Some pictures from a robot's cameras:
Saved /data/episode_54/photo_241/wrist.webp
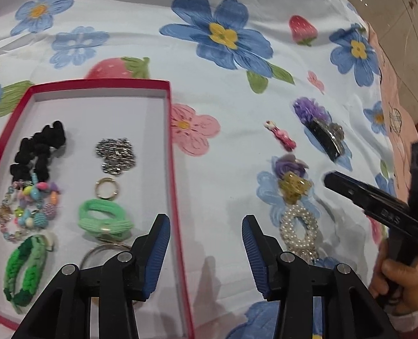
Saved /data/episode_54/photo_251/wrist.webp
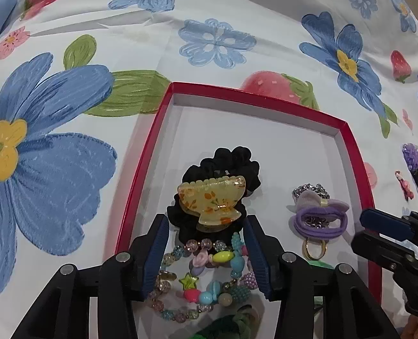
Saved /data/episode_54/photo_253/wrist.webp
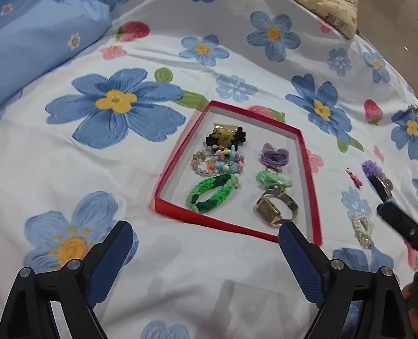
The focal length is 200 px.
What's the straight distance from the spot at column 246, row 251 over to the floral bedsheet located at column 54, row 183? 9.3 inches.
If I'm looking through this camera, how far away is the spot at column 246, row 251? 7.1 inches.
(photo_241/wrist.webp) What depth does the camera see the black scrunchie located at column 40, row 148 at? 5.8 inches.
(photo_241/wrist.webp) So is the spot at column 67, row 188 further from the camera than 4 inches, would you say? Yes.
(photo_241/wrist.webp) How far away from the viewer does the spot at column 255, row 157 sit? 10.0 inches.
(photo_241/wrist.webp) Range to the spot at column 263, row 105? 12.4 inches.
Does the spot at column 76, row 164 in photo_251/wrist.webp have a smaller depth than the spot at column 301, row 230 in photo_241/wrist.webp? Yes.
